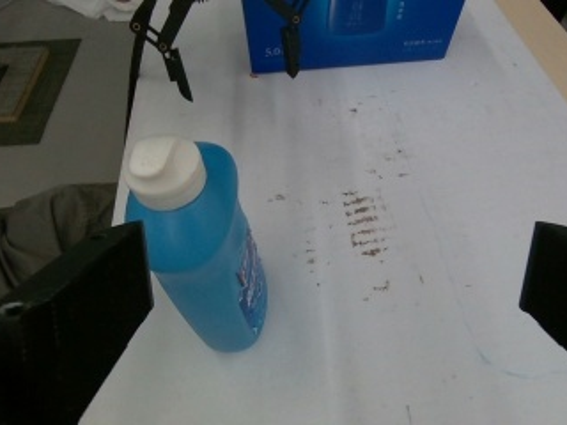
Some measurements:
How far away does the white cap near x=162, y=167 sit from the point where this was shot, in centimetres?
15.3 centimetres

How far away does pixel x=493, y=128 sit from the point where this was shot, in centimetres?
41.3 centimetres

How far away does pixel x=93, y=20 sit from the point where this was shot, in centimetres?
175.1 centimetres

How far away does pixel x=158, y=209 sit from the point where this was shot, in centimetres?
16.7 centimetres

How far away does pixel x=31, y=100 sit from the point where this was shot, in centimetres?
148.2 centimetres

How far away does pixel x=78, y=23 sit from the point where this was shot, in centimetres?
174.0 centimetres

